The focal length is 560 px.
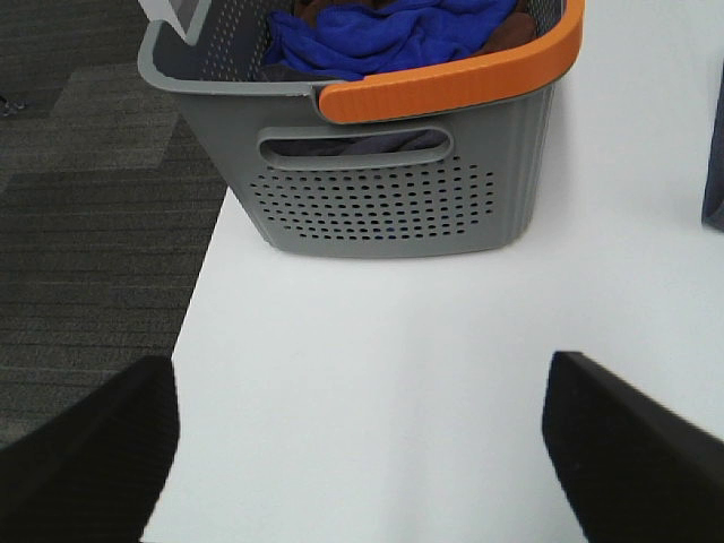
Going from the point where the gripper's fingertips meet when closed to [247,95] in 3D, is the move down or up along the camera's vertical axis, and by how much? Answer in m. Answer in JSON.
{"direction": "up", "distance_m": 0.115}

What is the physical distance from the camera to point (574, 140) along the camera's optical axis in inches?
19.44

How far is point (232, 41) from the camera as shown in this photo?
473 millimetres

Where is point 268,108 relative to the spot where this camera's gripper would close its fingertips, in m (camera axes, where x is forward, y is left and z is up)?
(0.198, 0.052, 0.111)

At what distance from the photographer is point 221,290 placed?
472mm

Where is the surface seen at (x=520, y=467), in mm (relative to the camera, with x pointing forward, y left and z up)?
(351, -100, -138)

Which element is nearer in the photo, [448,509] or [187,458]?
[448,509]

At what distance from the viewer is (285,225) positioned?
43.2 cm

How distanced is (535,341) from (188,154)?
1469mm

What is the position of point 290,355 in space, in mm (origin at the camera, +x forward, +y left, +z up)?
(425, 53, -83)

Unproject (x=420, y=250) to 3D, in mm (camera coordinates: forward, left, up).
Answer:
(437, -47, -3)

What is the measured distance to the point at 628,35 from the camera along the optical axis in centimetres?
55.8

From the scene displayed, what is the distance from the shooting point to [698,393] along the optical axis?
357 mm

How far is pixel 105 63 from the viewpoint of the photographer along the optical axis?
80.12 inches

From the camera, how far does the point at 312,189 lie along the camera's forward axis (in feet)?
1.26

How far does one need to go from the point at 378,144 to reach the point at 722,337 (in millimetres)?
261

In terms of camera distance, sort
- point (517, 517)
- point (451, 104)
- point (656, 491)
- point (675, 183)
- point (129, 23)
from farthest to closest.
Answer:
point (129, 23) > point (675, 183) > point (517, 517) > point (451, 104) > point (656, 491)

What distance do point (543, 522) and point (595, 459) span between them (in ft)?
0.89

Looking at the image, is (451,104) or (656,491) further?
(451,104)

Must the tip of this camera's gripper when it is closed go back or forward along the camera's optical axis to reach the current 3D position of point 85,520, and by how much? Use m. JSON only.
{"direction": "back", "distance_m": 0.038}

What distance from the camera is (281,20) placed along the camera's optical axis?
545 mm

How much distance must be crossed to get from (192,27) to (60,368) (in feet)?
3.82

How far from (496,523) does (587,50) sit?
44.5 cm

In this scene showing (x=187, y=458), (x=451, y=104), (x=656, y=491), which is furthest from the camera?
(x=187, y=458)

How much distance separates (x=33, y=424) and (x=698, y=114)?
1373 millimetres

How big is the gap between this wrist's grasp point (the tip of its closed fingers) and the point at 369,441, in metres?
0.28

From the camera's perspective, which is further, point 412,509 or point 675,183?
point 675,183
